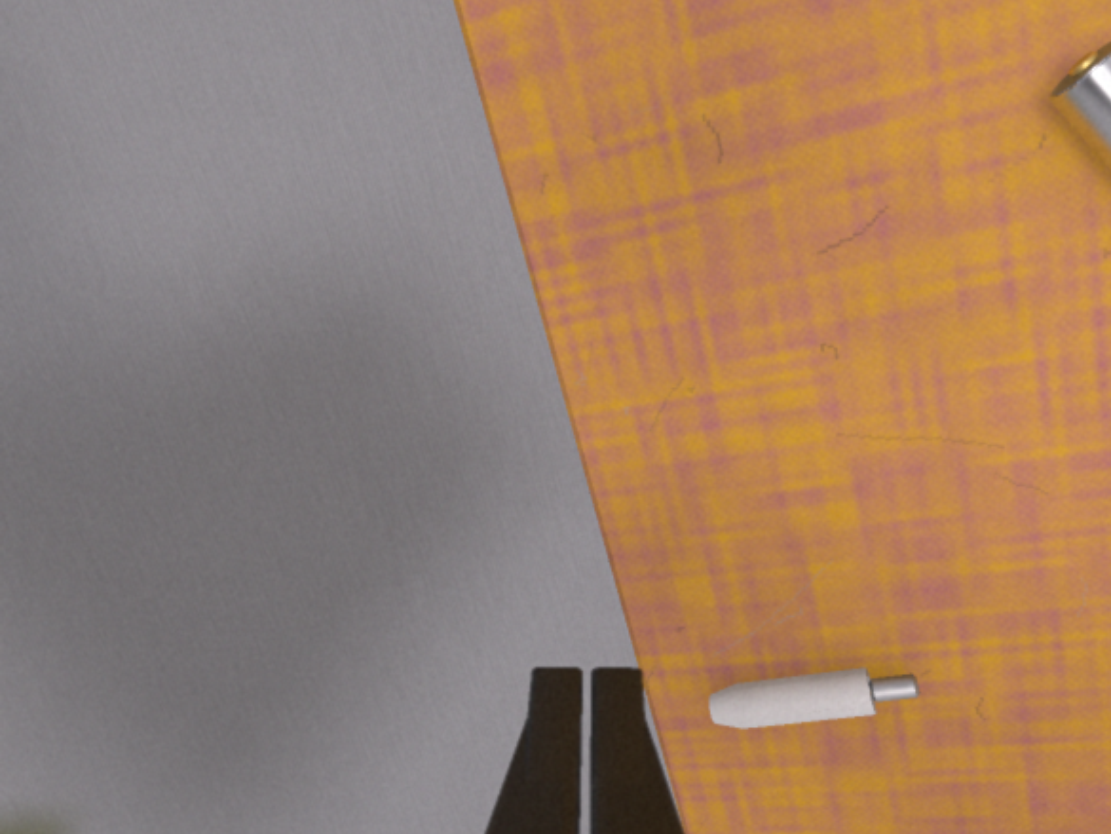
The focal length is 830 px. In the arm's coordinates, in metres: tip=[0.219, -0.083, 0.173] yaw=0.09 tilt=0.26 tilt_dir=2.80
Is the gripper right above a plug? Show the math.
Plug: at (808, 698)
Going straight down, the gripper lands at: (679, 443)
Offset right in the image ~ 0.036 m
Offset up in the image ~ -0.058 m
Image right, in the arm's axes = (cos(yaw), sin(yaw)) = (cos(0.09), sin(0.09)) = (0.996, 0.090)
Image up, in the arm's axes = (-sin(yaw), cos(yaw)) = (-0.090, 0.996)
Move = offset right * image right + offset up * image up = 0.036 * (0.996, 0.090) + (-0.058) * (-0.090, 0.996) = (0.041, -0.055) m
Goal = tip + move = (0.219, -0.083) + (0.041, -0.055) = (0.260, -0.138) m
Distance to move = sqrt(0.041**2 + (-0.055)**2) = 0.069 m
Lined up (within 0.02 m)? 0.069 >= 0.02, so no
